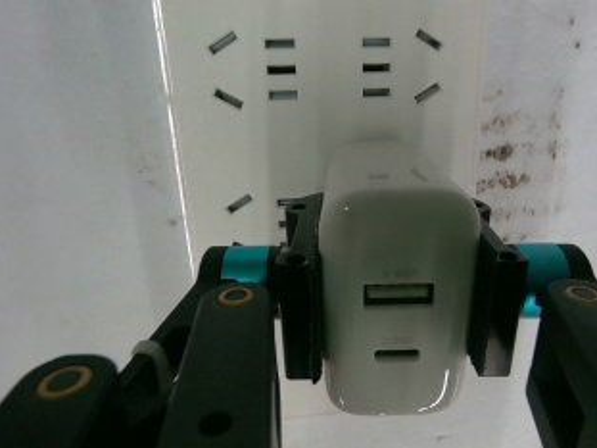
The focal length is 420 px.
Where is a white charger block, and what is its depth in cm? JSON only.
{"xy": [398, 225], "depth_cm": 7.8}
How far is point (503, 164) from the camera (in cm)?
15.5
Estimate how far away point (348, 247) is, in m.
0.08
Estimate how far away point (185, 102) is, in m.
0.11
